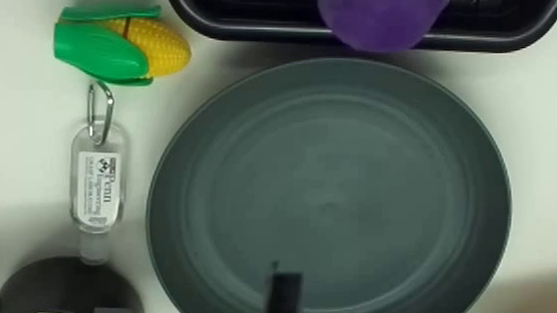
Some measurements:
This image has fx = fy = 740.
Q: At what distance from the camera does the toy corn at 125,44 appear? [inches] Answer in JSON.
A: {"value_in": 17.5}
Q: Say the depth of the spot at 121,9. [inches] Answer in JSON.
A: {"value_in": 18.0}
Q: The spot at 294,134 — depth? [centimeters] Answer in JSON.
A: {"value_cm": 50.9}
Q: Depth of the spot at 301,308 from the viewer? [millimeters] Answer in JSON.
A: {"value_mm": 566}
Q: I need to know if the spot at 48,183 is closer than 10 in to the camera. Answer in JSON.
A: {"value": false}
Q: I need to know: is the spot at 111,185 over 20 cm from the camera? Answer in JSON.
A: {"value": true}
